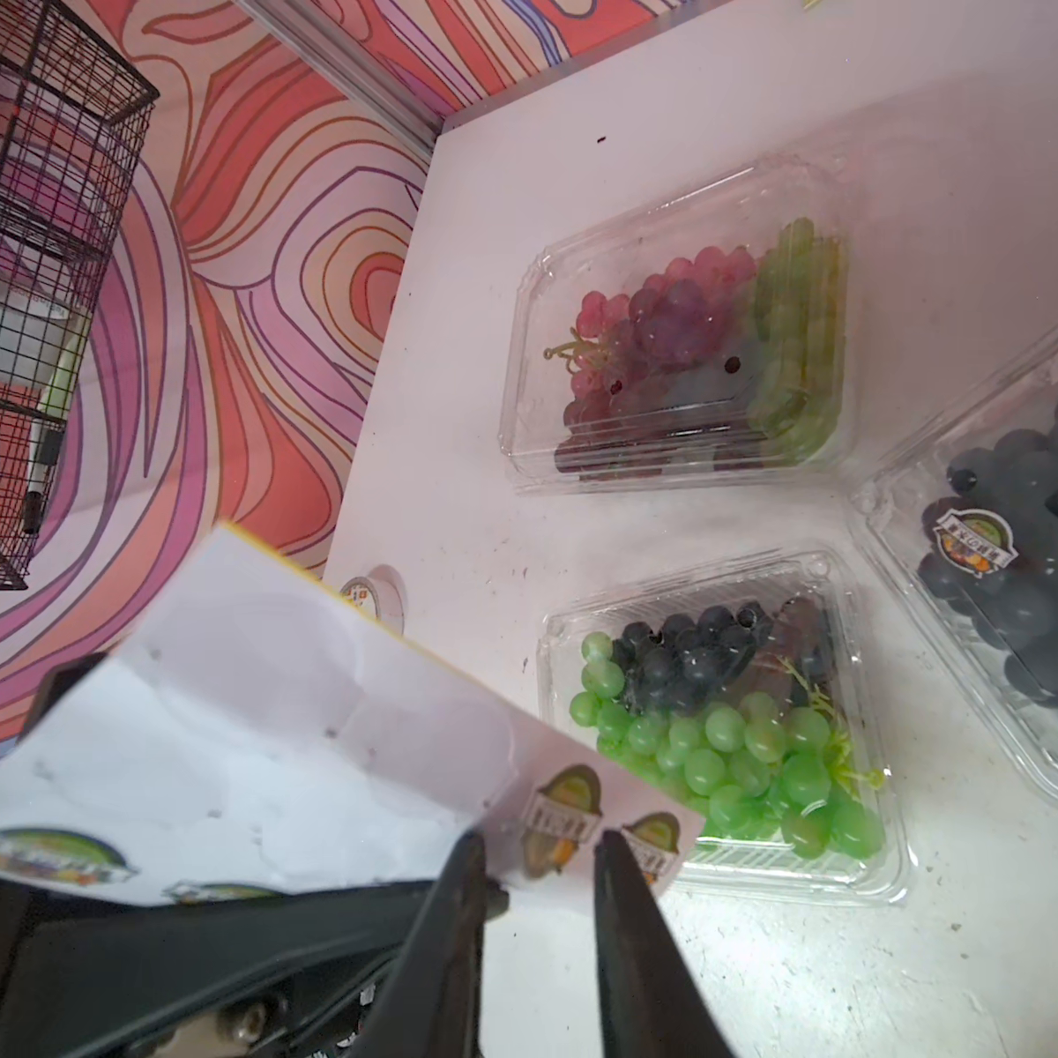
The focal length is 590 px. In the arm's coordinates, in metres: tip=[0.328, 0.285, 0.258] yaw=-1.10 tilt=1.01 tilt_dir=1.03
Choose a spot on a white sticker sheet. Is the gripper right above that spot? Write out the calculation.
White sticker sheet: at (275, 751)
Spot straight below the gripper: (573, 861)
Error right in the picture ≈ -0.013 m
Error up in the picture ≈ 0.016 m
Picture right, in the arm's axes = (cos(yaw), sin(yaw)) = (cos(-1.10), sin(-1.10)) = (0.454, -0.891)
Picture up, in the arm's axes = (-sin(yaw), cos(yaw)) = (0.891, 0.454)
Move = error right × picture right + error up × picture up = -0.013 × (0.454, -0.891) + 0.016 × (0.891, 0.454) = (0.008, 0.019) m
Goal = tip + move = (0.328, 0.285) + (0.008, 0.019) = (0.336, 0.304) m
Distance to move = √(0.008² + 0.019²) = 0.021 m
Lined up (within 0.02 m)? 0.021 ≥ 0.02, so no
